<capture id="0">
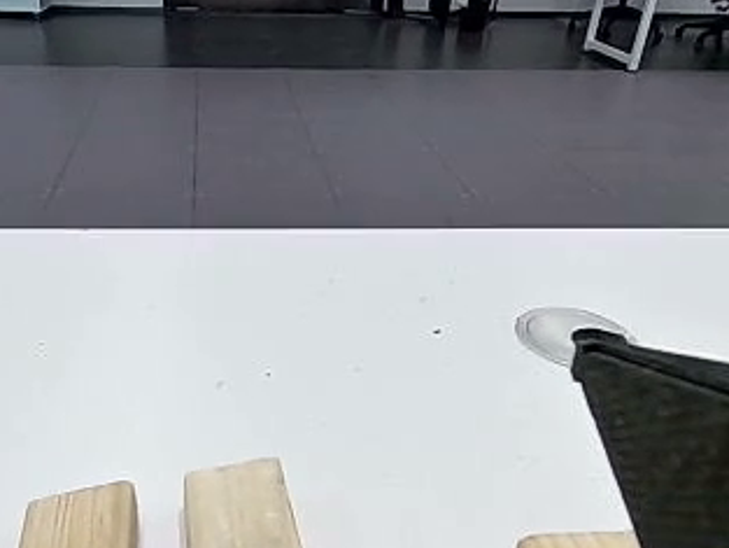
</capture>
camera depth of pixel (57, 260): 17 inches.
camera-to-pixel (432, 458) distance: 12 inches.
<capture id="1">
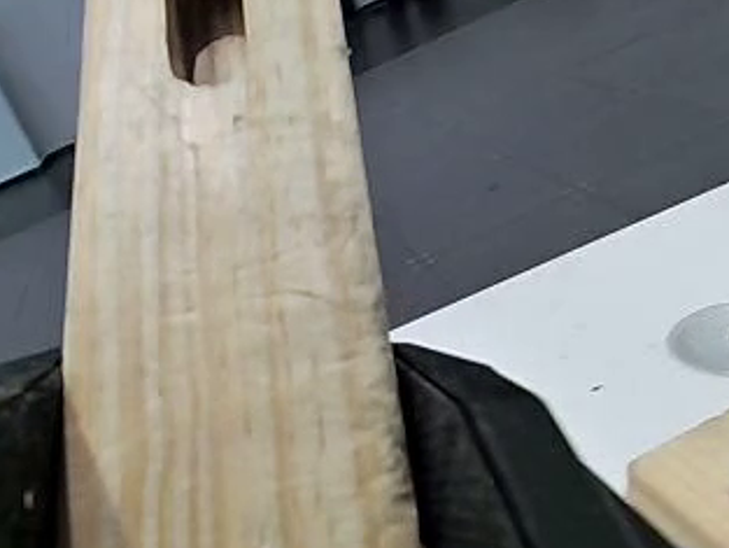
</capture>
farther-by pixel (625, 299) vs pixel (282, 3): 15 inches.
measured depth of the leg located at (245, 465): 3 inches.
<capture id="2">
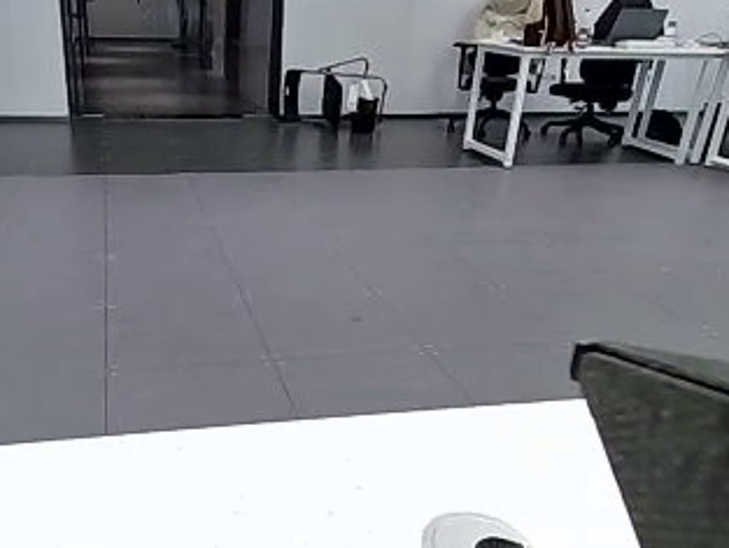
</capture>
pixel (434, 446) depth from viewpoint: 19 inches.
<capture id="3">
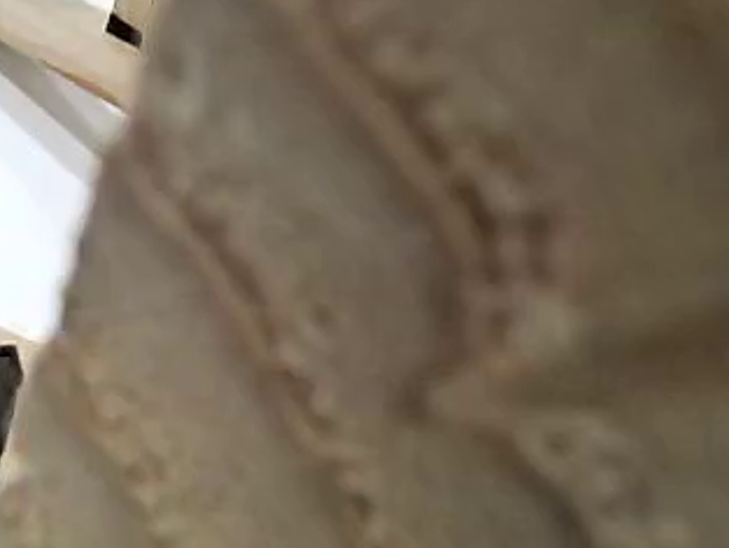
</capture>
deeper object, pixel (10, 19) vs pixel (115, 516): Pixel (10, 19).
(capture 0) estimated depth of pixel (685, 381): 3 inches.
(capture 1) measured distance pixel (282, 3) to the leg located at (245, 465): 3 inches.
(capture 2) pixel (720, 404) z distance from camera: 3 inches.
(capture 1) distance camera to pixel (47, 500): 3 inches.
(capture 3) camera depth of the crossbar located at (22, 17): 11 inches.
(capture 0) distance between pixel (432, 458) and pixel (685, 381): 9 inches.
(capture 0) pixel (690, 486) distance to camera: 3 inches.
